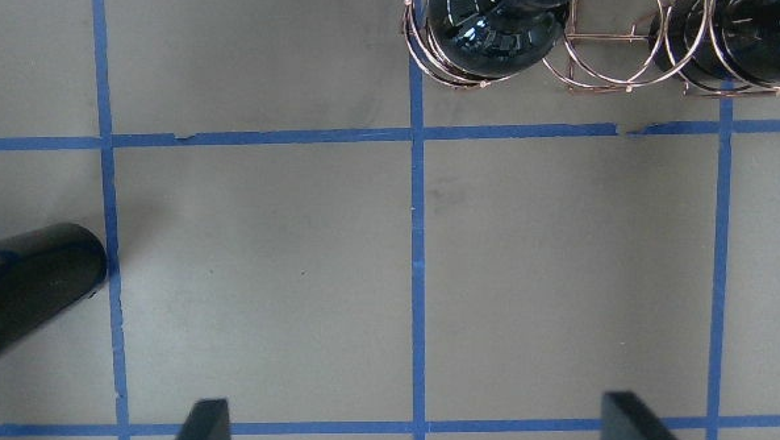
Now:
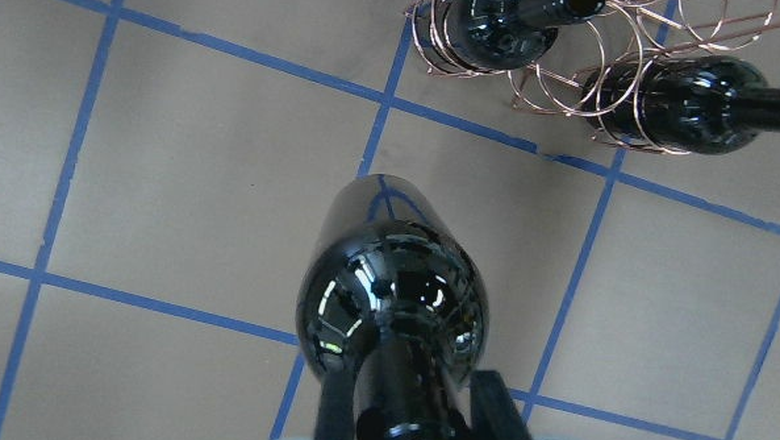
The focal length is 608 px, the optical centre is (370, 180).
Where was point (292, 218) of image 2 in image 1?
[357, 296]
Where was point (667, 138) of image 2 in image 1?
[774, 75]
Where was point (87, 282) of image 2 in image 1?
[172, 424]
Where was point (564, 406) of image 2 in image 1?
[758, 421]
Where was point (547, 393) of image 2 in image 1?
[730, 411]
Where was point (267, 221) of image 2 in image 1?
[332, 308]
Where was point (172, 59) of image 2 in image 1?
[179, 171]
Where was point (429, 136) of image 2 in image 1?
[480, 157]
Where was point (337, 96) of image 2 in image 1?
[361, 149]
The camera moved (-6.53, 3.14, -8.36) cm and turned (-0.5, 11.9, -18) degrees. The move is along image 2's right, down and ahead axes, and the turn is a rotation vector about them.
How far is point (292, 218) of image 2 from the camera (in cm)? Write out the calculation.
Same point in image 1: (357, 296)
Lens distortion: small
Corrected for the turn = (357, 296) rotated by (0.5, -11.9, 18) degrees = (194, 264)
Disparity in x = 194 − 292 = -98 px
Pixels from centre = 194 − 370 = -176 px
Depth = (focal length × move right − pixels from centre × move ahead) ÷ disparity = (608 × (-6.53) − (-176) × (-8.36)) ÷ (-98) = (-3970.24 − 1471.36) ÷ (-98) = -5441.6 ÷ (-98) = 55.5 cm
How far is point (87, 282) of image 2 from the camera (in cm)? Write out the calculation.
Same point in image 1: (172, 424)
Lens distortion: small
Corrected for the turn = (172, 424) rotated by (0.5, -11.9, 18) degrees = (-53, 343)
Disparity in x = -53 − 87 = -140 px
Pixels from centre = -53 − 370 = -423 px
Depth = (focal length × move right − pixels from centre × move ahead) ÷ disparity = (608 × (-6.53) − (-423) × (-8.36)) ÷ (-140) = (-3970.24 − 3536.28) ÷ (-140) = -7506.52 ÷ (-140) = 53.6 cm
